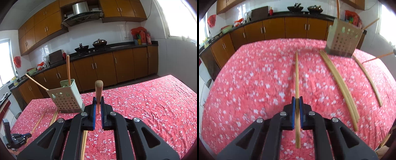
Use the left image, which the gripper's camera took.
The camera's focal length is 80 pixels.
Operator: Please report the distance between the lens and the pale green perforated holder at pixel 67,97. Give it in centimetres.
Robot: Somewhere near 28.0 cm.
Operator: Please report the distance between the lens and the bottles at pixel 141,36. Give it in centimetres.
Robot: Somewhere near 136.2 cm.
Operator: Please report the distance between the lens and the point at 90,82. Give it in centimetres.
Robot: Somewhere near 152.9 cm.
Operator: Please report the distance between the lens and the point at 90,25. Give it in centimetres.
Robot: Somewhere near 153.2 cm.
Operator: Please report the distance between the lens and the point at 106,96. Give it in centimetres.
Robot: Somewhere near 39.0 cm.
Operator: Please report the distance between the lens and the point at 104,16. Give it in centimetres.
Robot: Somewhere near 120.1 cm.
